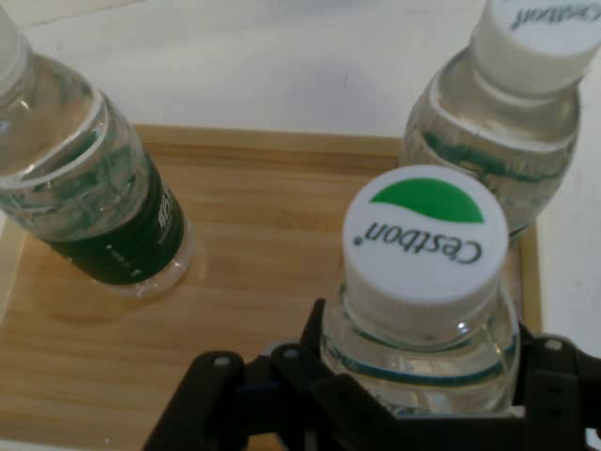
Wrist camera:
- At what distance from the camera does point (568, 286) appear? Round it.
- 31 cm from the camera.
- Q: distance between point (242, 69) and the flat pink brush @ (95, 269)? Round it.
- The camera can't see the flat pink brush from here.
- Tell me the distance between point (72, 427) and point (234, 139). Round it.
- Around 18 cm.
- Point to the tray.
- (264, 236)
